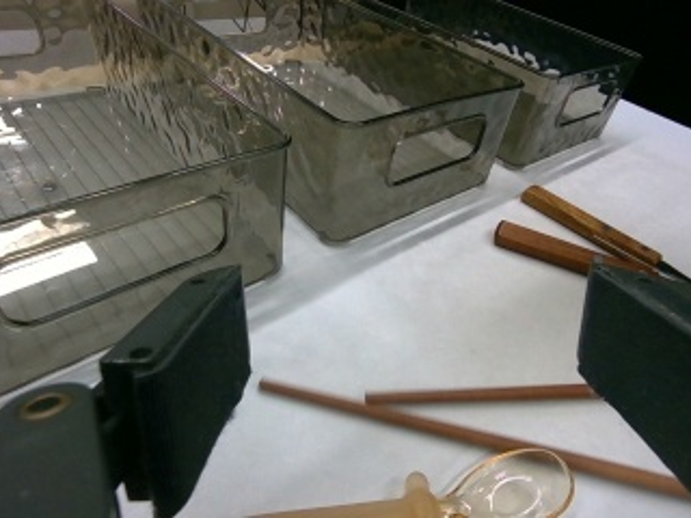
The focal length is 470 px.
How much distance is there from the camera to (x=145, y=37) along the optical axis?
0.290m

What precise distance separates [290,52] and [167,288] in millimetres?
352

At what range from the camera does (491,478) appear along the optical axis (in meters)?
0.177

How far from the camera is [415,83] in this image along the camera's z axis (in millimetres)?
372

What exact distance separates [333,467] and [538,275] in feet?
0.555

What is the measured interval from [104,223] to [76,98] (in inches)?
10.32

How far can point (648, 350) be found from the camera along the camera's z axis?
0.074 m

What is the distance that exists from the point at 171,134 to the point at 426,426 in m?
0.238

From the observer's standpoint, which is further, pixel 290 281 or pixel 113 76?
pixel 113 76

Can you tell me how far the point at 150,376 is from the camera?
0.063 metres

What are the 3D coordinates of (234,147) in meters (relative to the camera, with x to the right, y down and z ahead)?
(-0.057, -0.058, 0.247)

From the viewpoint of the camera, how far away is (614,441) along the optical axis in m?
0.194

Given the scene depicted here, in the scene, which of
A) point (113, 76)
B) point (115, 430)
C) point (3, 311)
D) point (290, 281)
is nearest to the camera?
point (115, 430)

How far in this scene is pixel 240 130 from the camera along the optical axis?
0.775ft

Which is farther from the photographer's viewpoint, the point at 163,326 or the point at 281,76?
the point at 281,76

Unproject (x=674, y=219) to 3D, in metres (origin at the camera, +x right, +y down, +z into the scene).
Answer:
(0.252, -0.031, 0.340)

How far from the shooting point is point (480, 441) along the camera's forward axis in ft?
0.614

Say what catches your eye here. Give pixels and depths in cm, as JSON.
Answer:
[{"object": "spoon", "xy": [508, 486], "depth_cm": 17.5}, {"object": "knife handles", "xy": [584, 214], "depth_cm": 30.8}]
